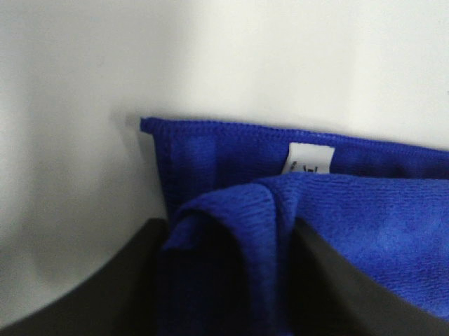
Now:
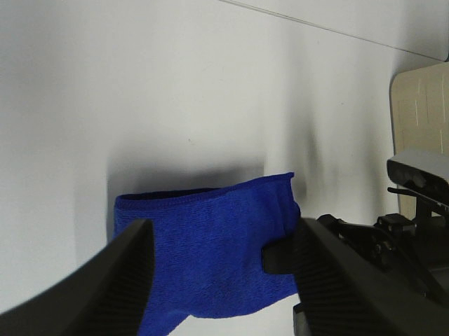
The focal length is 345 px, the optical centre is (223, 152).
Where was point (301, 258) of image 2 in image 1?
on the gripper
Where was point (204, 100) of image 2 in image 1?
out of view
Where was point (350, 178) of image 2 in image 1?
out of view
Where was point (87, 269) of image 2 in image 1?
on the gripper
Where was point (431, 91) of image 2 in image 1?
out of view
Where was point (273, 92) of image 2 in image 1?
out of view
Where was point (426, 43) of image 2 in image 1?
out of view
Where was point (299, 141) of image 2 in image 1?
out of view
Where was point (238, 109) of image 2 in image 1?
out of view
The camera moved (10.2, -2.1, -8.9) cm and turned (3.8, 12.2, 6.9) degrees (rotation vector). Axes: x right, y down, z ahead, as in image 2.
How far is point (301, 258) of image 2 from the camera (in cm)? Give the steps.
In image 1: it moves with the camera, so can't triangulate
Estimated depth ≈ 11.2 cm
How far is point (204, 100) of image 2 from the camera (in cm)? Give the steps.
In image 1: out of view, so can't triangulate
Estimated depth ≈ 30.1 cm
